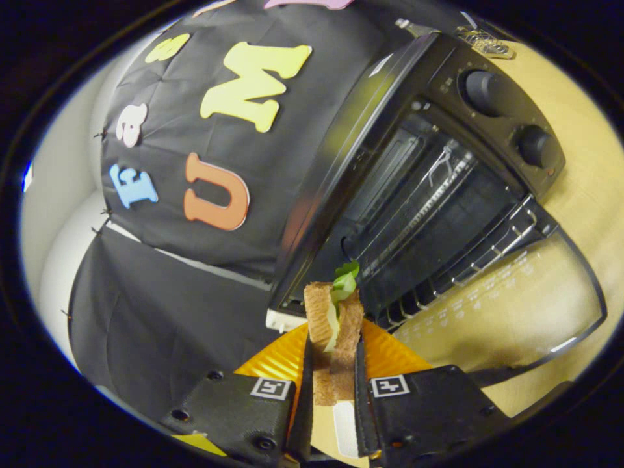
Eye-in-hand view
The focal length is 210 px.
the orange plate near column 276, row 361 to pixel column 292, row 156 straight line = 58 cm
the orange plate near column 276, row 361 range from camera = 8 cm
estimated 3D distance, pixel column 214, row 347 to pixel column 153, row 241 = 74 cm
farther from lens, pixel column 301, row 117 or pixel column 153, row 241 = pixel column 153, row 241
